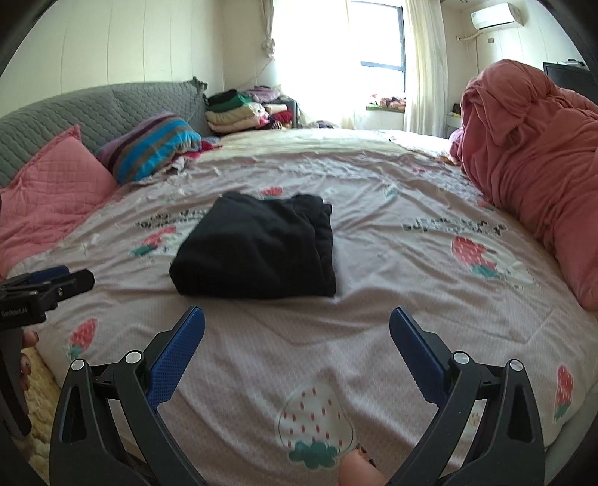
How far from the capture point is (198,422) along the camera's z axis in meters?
0.134

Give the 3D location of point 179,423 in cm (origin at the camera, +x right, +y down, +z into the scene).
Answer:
(-9.9, 15.0, 13.0)

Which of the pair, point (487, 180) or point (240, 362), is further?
point (487, 180)

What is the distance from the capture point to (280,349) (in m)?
0.198

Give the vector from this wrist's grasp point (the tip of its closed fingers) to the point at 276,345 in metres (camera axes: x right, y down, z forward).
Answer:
(-0.021, 0.058, 0.073)

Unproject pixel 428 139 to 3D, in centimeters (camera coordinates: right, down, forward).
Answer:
(96.6, -77.8, 134.6)

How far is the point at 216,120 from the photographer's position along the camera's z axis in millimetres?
1758

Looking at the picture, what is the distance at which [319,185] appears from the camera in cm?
57.0

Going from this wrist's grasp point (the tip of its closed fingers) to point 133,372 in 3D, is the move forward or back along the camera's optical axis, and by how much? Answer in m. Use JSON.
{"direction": "back", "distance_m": 0.077}

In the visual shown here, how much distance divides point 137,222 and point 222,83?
2.861m

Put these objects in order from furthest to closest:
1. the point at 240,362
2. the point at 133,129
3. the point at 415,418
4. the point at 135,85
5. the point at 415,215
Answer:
the point at 135,85, the point at 133,129, the point at 415,215, the point at 240,362, the point at 415,418

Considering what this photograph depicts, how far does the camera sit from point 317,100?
8.138 feet

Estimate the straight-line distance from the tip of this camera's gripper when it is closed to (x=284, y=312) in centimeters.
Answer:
11.4

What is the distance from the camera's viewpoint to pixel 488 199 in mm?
485

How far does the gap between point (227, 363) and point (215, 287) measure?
0.097m

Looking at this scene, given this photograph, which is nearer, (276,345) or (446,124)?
(276,345)

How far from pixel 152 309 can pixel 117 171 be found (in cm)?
82.5

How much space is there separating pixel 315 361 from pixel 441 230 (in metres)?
0.331

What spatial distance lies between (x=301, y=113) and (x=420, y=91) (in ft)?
5.252

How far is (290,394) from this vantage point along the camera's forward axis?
156mm

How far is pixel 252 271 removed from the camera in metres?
0.242

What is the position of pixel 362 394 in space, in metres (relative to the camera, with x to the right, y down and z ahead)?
(0.051, 0.117, 0.148)

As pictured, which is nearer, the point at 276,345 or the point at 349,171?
the point at 276,345

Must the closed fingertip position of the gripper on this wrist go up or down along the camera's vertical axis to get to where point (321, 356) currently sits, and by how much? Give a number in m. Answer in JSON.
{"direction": "down", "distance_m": 0.063}

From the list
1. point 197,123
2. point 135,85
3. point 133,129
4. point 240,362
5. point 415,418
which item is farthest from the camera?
point 197,123

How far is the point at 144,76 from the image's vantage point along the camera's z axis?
1091mm

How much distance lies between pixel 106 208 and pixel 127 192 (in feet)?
0.397
